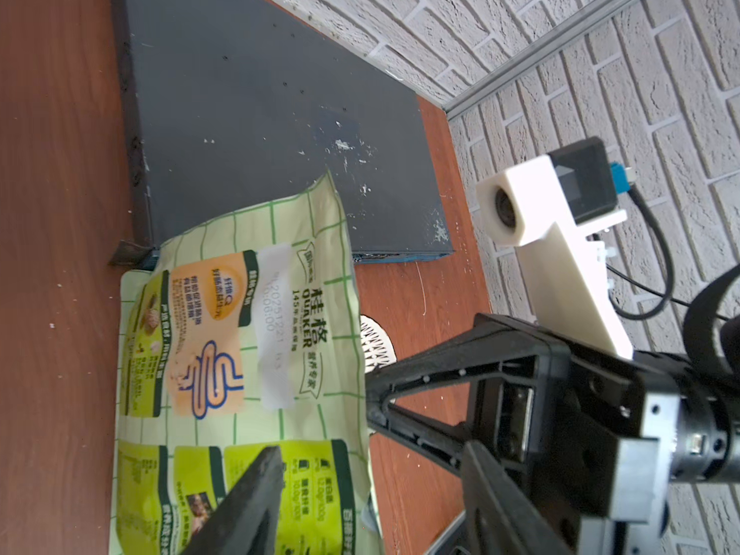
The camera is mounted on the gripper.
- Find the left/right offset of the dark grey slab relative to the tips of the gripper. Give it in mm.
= left by 121
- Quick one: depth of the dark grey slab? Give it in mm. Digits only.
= 337
